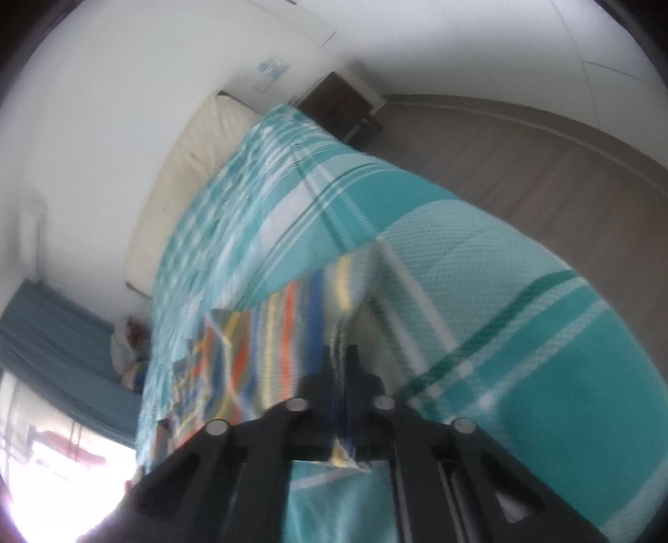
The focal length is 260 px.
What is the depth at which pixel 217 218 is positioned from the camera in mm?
1034

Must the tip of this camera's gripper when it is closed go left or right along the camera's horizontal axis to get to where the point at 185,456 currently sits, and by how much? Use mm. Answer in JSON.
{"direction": "left", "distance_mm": 45}

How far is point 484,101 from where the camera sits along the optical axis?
0.657 m

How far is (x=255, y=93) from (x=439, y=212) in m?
1.701

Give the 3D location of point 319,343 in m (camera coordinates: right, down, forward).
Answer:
(-0.009, 0.028, 0.126)

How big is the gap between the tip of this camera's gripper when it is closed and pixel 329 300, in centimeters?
3.0

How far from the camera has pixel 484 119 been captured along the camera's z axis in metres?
0.708

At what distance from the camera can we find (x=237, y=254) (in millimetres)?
342

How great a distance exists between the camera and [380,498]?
0.245ft

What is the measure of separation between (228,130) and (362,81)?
0.915 meters

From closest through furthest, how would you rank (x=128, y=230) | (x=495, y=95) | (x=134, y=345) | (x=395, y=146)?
(x=495, y=95)
(x=395, y=146)
(x=128, y=230)
(x=134, y=345)

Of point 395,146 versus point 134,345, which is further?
point 134,345

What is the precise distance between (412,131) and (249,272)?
1.147 metres

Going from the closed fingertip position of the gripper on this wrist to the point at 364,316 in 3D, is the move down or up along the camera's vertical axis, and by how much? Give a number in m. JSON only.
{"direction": "up", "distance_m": 0.023}

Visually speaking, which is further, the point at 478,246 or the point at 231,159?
the point at 231,159

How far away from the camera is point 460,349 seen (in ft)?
0.276

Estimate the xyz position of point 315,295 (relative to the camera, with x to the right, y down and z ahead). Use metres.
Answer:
(-0.012, 0.005, 0.143)

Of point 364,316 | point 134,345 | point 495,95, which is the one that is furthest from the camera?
point 134,345

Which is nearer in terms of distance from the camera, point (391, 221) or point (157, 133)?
point (391, 221)

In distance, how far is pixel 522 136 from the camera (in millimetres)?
558

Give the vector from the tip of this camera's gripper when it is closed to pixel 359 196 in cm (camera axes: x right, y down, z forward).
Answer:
(1.4, -9.8, 3.8)

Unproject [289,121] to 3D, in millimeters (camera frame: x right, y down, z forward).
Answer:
(-195, -674, 881)

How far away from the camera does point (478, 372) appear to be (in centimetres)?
7.6

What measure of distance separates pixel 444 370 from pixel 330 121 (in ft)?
4.660

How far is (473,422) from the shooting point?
0.208 ft

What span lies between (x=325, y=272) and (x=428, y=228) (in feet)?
0.203

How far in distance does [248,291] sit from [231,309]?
0.039 m
